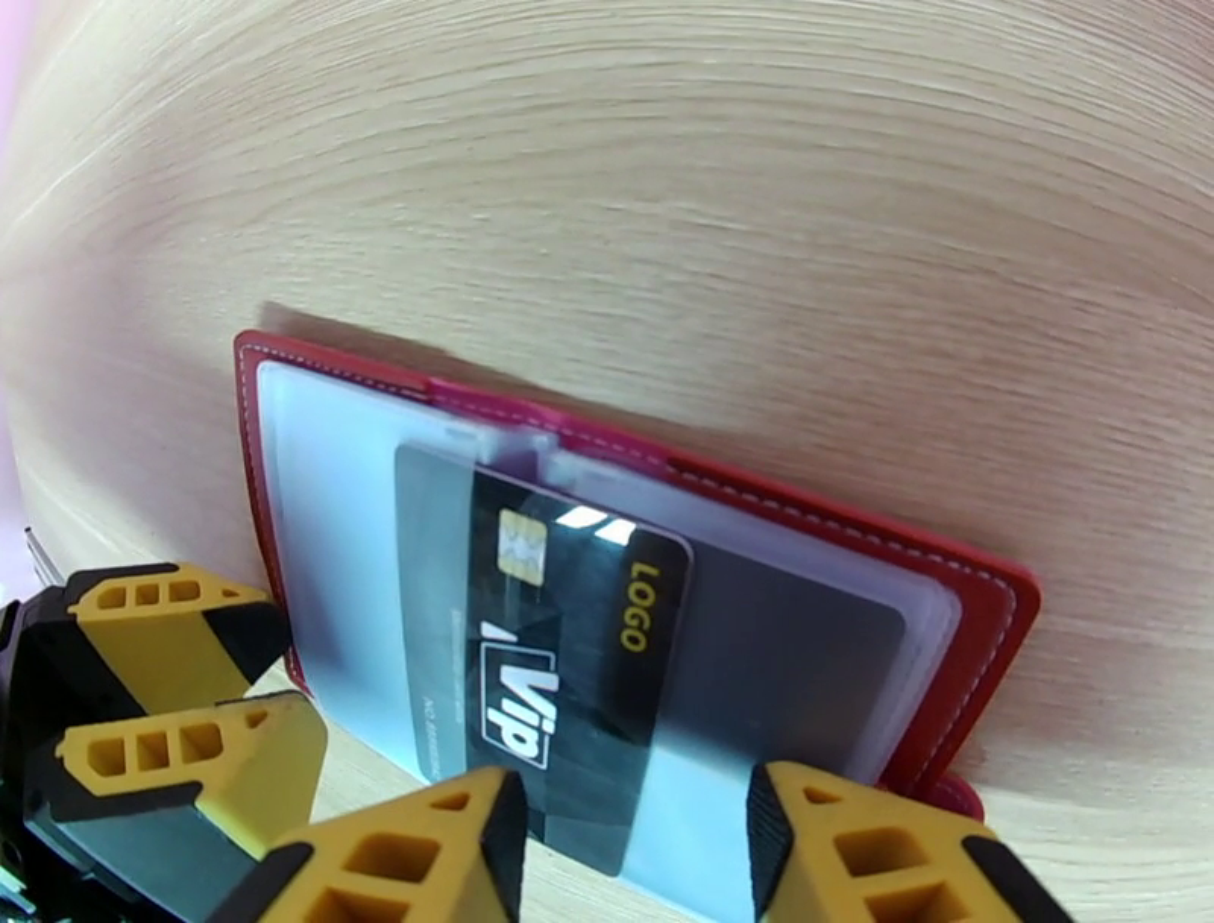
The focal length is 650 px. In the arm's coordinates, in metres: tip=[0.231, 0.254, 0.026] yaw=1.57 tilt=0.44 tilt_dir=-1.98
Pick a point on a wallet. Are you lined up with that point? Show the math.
Wallet: pixel (540, 591)
Going straight down, the gripper lands at: (670, 753)
Offset right in the image ≈ -0.023 m
Offset up in the image ≈ 0.026 m
Image right, in the arm's axes = (cos(yaw), sin(yaw)) = (cos(1.57), sin(1.57)) = (0.001, 1.000)
Image up, in the arm's axes = (-sin(yaw), cos(yaw)) = (-1.000, 0.001)
Move = offset right × image right + offset up × image up = -0.023 × (0.001, 1.000) + 0.026 × (-1.000, 0.001) = (-0.026, -0.023) m
Goal = tip + move = (0.231, 0.254) + (-0.026, -0.023) = (0.205, 0.231) m
Distance to move = √((-0.026)² + (-0.023)²) = 0.035 m
Lined up (within 0.02 m)? 0.035 ≥ 0.02, so no
